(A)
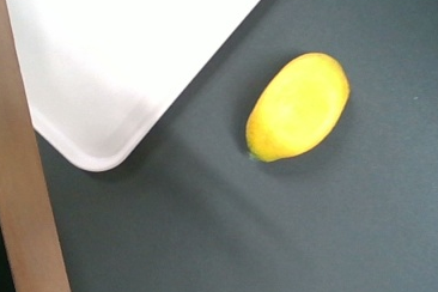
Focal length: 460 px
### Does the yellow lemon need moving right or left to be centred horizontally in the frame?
Left

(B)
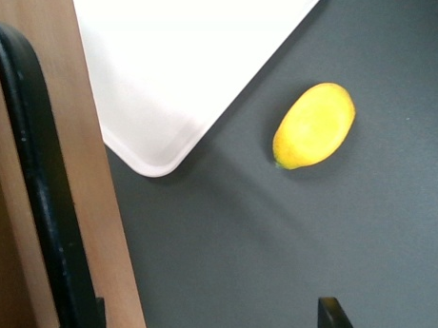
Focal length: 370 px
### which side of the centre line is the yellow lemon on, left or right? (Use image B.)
Right

